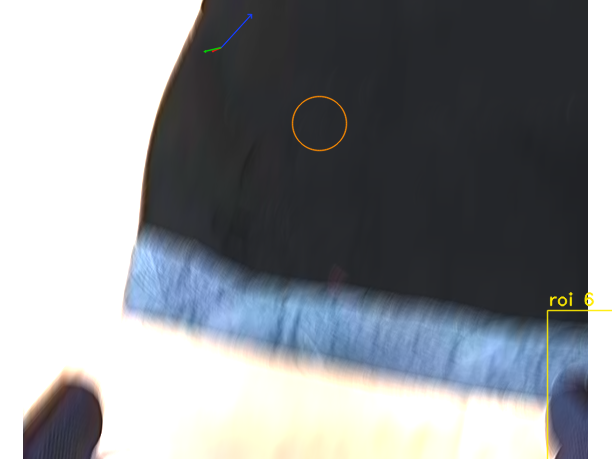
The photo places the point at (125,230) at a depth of 0.342m.
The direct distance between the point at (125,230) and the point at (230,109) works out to 0.107m.
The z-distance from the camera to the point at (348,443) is 0.321m.
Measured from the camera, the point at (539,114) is 0.312m away.
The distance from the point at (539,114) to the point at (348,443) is 0.244m.
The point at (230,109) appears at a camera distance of 0.327m.
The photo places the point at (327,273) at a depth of 0.303m.
